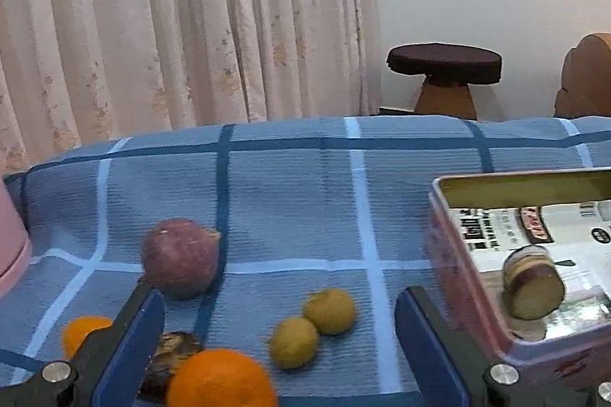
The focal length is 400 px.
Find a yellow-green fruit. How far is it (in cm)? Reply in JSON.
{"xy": [332, 307], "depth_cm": 20.1}
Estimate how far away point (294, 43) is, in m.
1.673
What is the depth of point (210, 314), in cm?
23.1
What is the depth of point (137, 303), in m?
0.099
